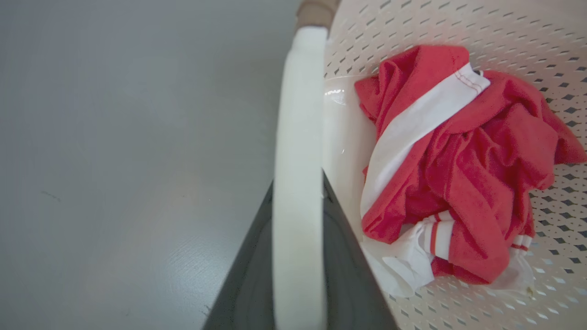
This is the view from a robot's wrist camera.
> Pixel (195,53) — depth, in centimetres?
18.4 cm.
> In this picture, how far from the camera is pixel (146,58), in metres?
0.175 m.
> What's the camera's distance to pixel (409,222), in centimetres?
17.6 cm.
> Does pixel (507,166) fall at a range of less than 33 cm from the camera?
Yes.
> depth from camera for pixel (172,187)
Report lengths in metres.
0.188 m.
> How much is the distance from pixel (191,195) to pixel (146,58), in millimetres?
117 mm.
